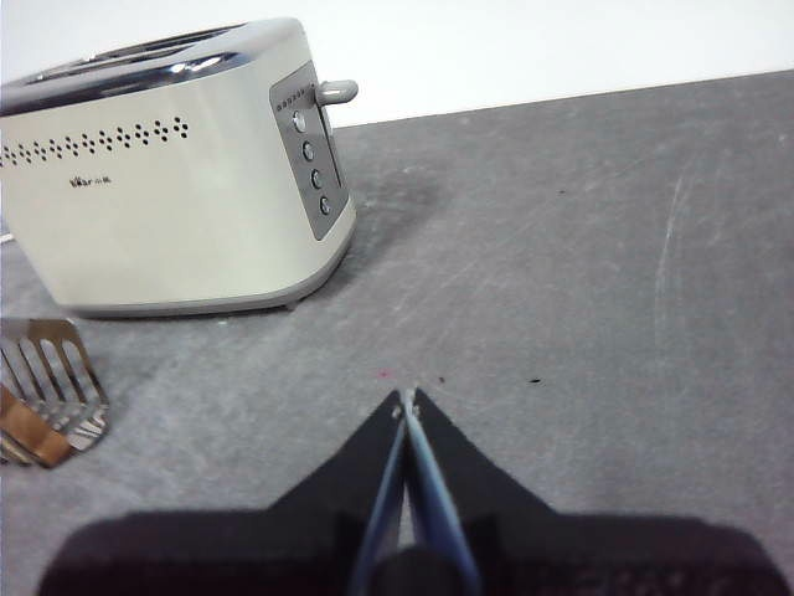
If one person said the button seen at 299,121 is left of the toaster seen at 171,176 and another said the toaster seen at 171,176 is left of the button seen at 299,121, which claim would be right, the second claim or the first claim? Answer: The second claim.
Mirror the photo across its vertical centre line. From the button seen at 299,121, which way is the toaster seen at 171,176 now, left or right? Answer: Right.
